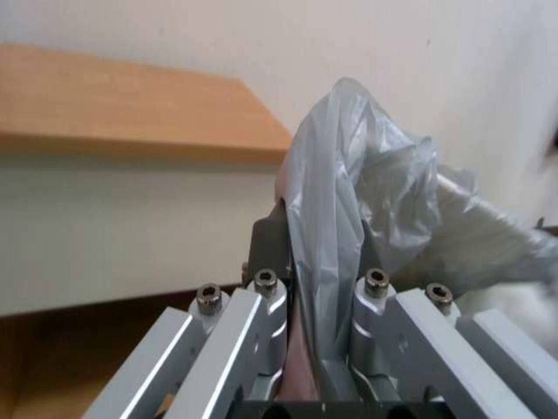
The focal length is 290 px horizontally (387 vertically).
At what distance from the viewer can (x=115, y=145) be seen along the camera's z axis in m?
0.271

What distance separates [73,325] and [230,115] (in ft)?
1.508

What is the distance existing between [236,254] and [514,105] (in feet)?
4.050

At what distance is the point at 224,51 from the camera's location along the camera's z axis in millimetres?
619

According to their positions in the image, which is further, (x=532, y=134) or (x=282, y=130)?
(x=532, y=134)

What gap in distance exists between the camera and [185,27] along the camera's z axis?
573 millimetres

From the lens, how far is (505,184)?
4.128 feet

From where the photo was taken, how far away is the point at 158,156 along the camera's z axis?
0.949 feet

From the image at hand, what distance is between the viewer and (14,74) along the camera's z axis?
35.5 cm

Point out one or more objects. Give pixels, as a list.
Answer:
- garbage bag (360, 191)

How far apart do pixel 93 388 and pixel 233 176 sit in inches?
15.61

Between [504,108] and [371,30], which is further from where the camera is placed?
[504,108]

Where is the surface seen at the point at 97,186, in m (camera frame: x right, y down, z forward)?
(-0.187, -0.018, 0.289)

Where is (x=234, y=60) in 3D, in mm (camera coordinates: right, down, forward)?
(-101, -250, 634)

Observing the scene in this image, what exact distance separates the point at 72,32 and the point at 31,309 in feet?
1.283

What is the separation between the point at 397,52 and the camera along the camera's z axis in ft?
2.606

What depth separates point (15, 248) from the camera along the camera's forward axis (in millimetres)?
284

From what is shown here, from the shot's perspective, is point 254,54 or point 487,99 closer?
point 254,54
